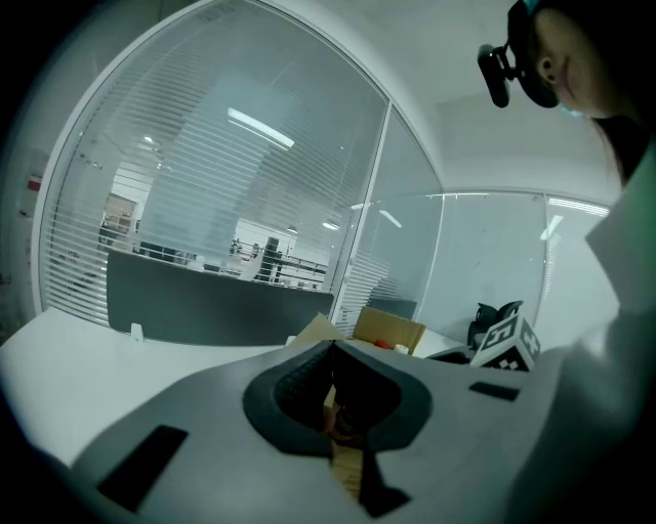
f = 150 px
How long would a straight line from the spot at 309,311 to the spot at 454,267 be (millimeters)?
About 1614 millimeters apart.
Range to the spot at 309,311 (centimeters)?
The depth is 63.1 centimeters.
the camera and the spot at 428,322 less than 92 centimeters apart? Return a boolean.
false
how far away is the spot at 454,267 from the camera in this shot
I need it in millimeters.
The camera is 1398 millimeters from the spot at 454,267.
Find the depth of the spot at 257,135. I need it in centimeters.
That's 42.8 centimeters.
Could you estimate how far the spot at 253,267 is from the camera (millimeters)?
It's about 531 millimeters away.
